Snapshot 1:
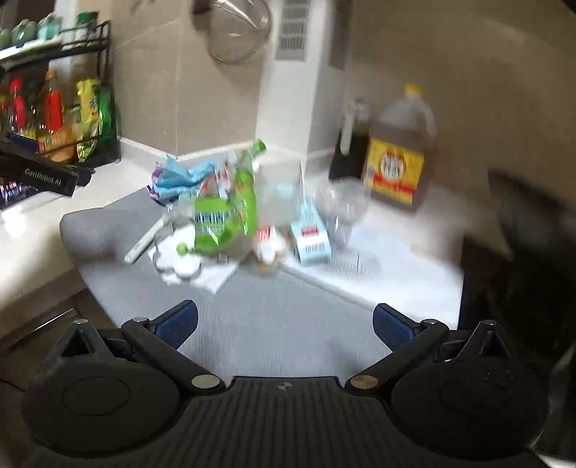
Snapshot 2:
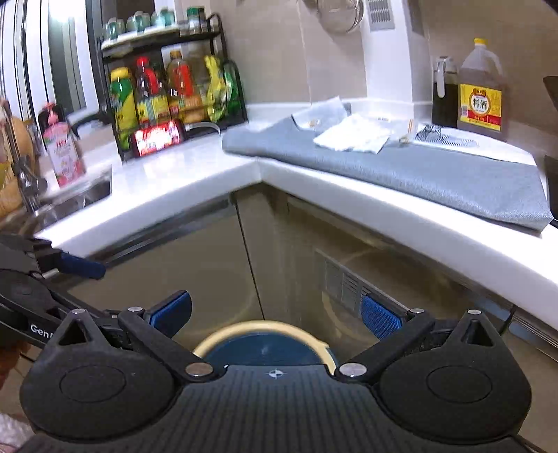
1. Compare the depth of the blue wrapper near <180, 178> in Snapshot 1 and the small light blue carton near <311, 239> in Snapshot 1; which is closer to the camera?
the small light blue carton
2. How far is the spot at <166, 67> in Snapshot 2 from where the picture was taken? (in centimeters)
roughly 63.3 centimetres
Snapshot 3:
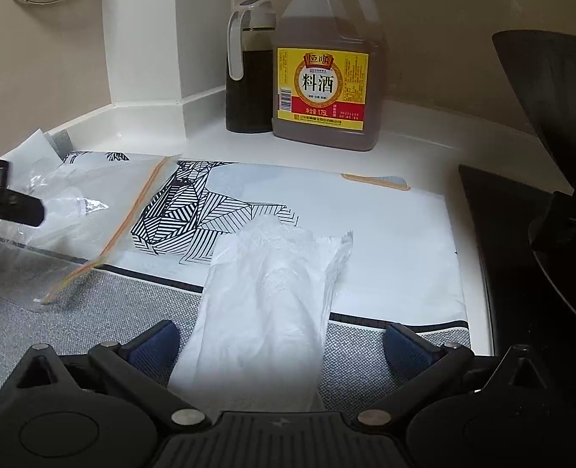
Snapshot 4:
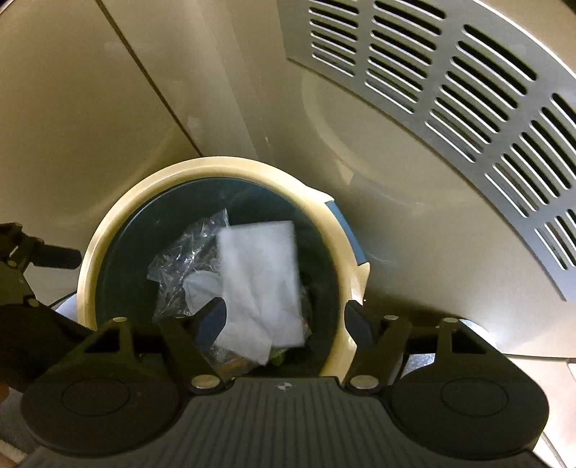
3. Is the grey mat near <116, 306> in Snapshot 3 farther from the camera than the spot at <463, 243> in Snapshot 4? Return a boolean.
false
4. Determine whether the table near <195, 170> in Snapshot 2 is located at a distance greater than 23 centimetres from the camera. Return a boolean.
true
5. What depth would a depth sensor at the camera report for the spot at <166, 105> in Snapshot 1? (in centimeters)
roughly 43.7 centimetres
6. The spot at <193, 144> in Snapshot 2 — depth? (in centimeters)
roughly 63.0 centimetres
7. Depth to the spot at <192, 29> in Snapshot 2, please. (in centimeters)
roughly 62.0 centimetres
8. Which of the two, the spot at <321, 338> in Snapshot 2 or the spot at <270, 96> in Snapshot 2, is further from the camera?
the spot at <270, 96> in Snapshot 2
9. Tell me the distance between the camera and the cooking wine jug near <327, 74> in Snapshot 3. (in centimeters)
roughly 33.9 centimetres
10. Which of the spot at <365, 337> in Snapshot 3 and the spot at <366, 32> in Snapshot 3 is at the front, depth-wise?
the spot at <365, 337> in Snapshot 3
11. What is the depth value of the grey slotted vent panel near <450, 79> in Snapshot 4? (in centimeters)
roughly 9.9 centimetres
